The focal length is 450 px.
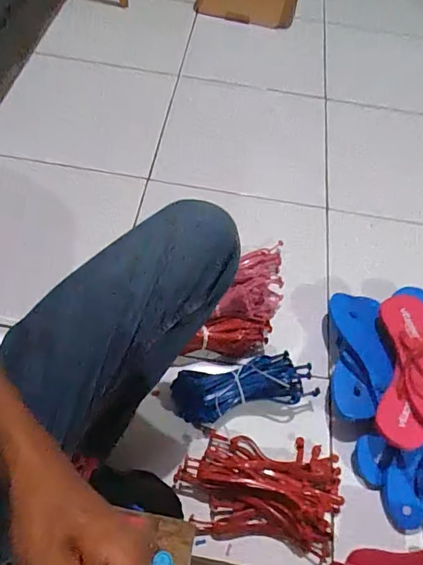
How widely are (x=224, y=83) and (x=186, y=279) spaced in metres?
0.920

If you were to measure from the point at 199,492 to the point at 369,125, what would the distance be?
1.005 m

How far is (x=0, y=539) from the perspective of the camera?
38.6cm

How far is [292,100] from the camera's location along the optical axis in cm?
121.8

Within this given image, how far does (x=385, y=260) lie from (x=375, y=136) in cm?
37.1

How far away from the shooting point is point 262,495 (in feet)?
2.046

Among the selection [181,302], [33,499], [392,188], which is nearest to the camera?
[33,499]

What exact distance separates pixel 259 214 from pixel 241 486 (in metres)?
0.593

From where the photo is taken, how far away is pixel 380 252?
3.477ft

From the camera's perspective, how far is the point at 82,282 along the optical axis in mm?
499

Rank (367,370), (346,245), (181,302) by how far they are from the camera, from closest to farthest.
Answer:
(181,302), (367,370), (346,245)

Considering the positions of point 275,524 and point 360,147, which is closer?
point 275,524

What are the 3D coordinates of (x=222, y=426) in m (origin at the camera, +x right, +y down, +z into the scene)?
(0.018, 0.223, 0.695)

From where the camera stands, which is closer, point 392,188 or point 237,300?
point 237,300

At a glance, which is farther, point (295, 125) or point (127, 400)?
point (295, 125)

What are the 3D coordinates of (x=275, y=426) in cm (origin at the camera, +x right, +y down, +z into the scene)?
(10.2, 23.0, 71.5)

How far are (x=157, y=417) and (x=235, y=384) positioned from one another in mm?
135

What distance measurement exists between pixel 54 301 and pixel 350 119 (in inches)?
39.73

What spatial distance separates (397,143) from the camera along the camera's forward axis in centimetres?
123.3

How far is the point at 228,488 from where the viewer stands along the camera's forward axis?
632mm

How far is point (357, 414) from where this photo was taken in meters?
0.692

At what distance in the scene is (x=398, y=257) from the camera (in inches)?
41.62

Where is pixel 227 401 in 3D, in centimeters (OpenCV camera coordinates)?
(2.4, 18.2, 68.5)
